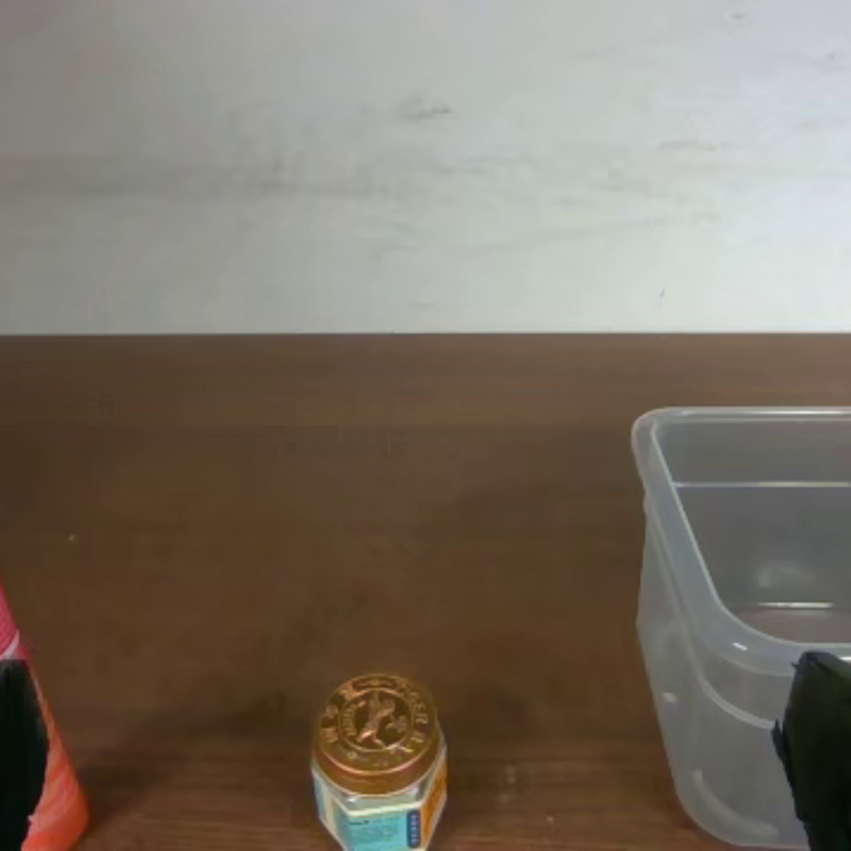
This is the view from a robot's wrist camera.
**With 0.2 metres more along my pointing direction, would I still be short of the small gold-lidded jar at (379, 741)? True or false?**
false

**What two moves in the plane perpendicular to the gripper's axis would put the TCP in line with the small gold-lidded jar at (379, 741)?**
left 12 millimetres and down 120 millimetres

